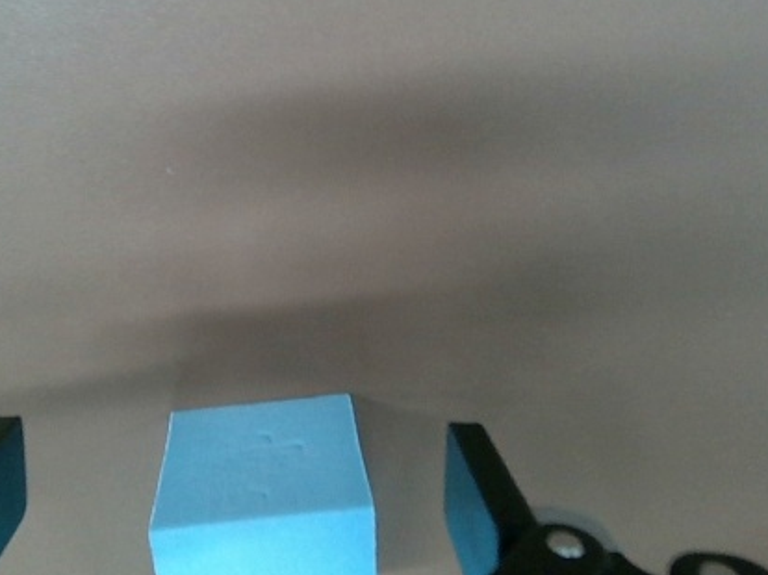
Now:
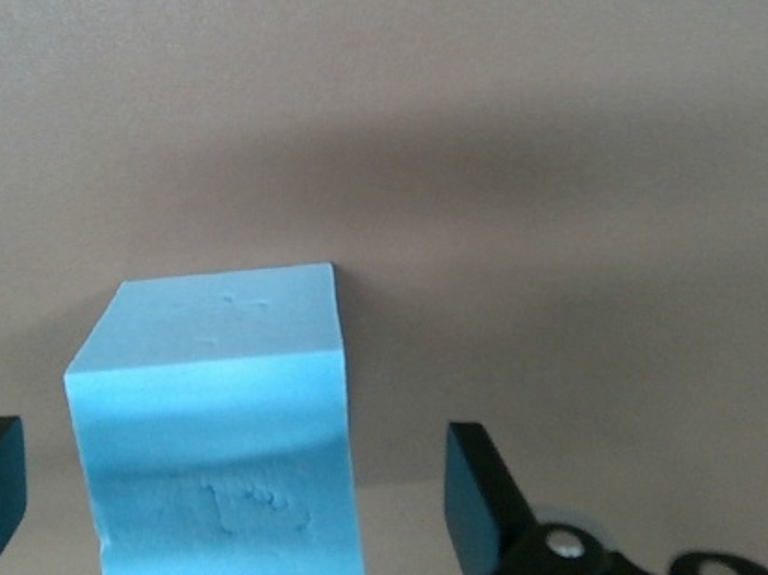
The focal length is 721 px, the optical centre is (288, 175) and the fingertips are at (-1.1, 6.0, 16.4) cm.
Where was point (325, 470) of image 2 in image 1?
out of view
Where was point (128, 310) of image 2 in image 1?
[185, 451]
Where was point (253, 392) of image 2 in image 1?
[302, 545]
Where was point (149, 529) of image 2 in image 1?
out of view
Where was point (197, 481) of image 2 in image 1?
out of view
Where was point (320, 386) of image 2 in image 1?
[356, 540]
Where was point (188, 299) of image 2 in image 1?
[233, 437]
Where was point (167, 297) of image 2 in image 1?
[215, 434]
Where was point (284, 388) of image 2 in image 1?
[328, 542]
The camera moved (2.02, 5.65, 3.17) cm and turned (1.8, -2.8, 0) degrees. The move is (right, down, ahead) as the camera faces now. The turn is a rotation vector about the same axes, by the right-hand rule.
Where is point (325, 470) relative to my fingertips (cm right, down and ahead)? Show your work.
In image 1: out of view, so can't triangulate
Depth by eye: about 15.5 cm
Right of the camera = (x - centre x) * depth / focal length = (325 - 288) * 15.5 / 721 = 0.8 cm
Down from the camera = (y - centre y) * depth / focal length = (470 - 175) * 15.5 / 721 = 6.3 cm
From the fingertips = (right, down, depth) - fingertips = (0.8, 6.3, 15.5) - (-1.1, 6.0, 16.4) = (1.9, 0.3, -0.9) cm
Between the fingers? yes
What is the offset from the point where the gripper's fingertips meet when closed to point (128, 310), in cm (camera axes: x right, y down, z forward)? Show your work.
In image 1: (185, 451)
Lens distortion: small
With the camera's turn undone = (185, 451) rotated by (-1.8, 2.8, 0) degrees = (220, 476)
Parallax in y = 476 - 310 = 166 px
Pixels from centre = 476 - 175 = 301 px
Depth = (focal length * move down - pixels from centre * move ahead) / parallax = (721 * 5.65 - 301 * 3.17) / 166 = (4073.65 - 954.17) / 166 = 3119.48 / 166 = 18.8 cm
Right of the camera = (x - centre x) * depth / focal length = (128 - 288) * 18.8 / 721 = -4.2 cm
Down from the camera = (y - centre y) * depth / focal length = (310 - 175) * 18.8 / 721 = 3.5 cm
From the fingertips = (right, down, depth) - fingertips = (-4.2, 3.5, 18.8) - (-1.1, 6.0, 16.4) = (-3.1, -2.5, 2.4) cm
Between the fingers? no
